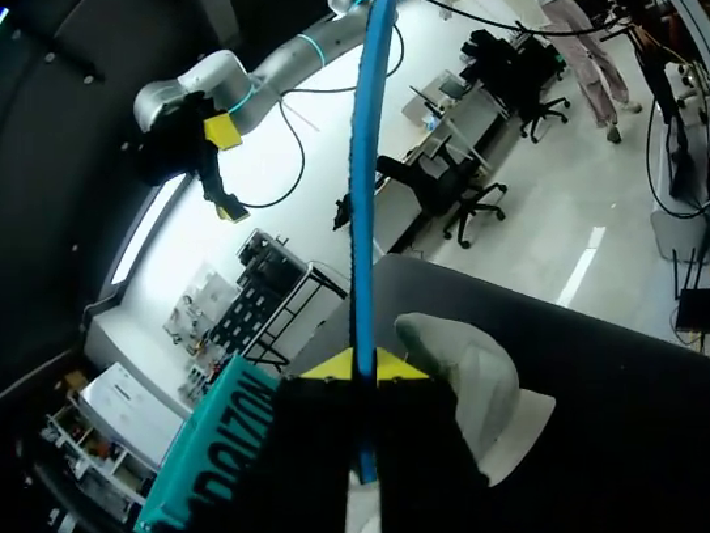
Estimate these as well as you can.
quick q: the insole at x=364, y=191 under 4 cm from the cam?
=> No
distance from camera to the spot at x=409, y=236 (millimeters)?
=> 3144 mm or so.
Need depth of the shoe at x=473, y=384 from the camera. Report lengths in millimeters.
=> Depth: 120 mm.
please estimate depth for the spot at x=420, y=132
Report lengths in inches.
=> 113.7 in.
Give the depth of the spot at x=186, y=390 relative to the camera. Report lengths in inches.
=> Its depth is about 113.3 in.
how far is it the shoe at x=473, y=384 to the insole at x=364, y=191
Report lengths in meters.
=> I get 0.106 m.
